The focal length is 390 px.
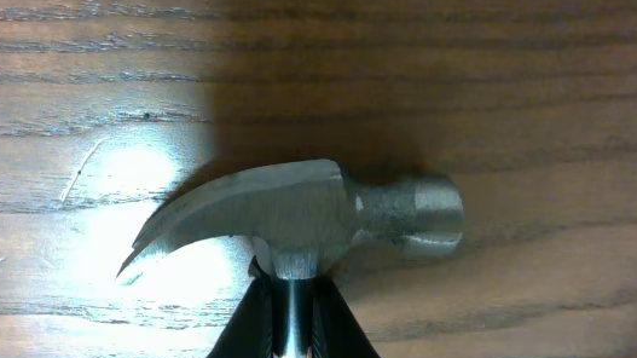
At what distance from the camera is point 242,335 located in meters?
0.067

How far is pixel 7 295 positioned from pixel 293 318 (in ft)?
0.240

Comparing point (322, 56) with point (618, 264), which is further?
point (618, 264)

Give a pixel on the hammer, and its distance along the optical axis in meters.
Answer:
(291, 221), 0.074 meters

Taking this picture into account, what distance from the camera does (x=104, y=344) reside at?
102 mm

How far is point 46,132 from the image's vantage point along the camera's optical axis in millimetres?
76

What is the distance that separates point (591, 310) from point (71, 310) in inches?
5.31

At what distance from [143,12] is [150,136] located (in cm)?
2.4

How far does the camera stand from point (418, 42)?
7.5cm

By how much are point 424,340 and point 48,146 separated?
0.104 m

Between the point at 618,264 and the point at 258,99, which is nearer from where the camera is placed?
the point at 258,99

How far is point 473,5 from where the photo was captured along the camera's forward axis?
2.87 inches

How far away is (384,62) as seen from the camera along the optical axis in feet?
0.249

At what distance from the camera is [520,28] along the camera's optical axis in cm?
7.5

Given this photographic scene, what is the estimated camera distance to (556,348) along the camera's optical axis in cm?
11.4

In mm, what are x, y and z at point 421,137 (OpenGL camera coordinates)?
(21, 9, -83)

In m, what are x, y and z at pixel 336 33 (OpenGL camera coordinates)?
(0.003, 0.027, -0.073)
